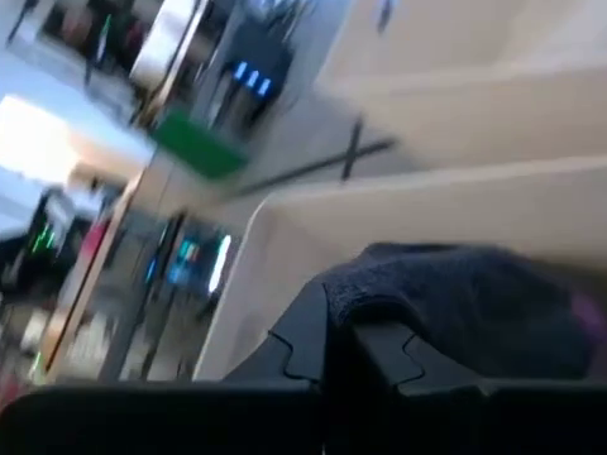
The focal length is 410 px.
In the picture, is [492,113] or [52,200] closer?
[492,113]

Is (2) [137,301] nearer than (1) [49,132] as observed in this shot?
Yes

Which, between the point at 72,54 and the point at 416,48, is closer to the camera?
the point at 416,48

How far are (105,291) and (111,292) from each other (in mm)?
44

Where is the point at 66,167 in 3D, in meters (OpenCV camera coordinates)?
(-2.011, -0.508, 3.394)

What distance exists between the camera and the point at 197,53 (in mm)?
3203

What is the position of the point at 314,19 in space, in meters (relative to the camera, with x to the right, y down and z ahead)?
(0.087, -1.781, 3.515)

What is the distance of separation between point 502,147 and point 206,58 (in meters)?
3.272

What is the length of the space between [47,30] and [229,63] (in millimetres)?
1376

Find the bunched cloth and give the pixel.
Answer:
(459, 317)

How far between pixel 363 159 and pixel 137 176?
2334 millimetres

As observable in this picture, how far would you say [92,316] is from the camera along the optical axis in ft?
9.357

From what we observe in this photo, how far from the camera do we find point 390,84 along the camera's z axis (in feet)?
1.149

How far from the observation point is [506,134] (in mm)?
344

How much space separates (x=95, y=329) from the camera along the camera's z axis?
2.867m

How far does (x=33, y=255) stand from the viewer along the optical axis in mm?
2827

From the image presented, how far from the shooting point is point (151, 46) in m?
2.999

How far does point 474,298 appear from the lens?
0.393 ft
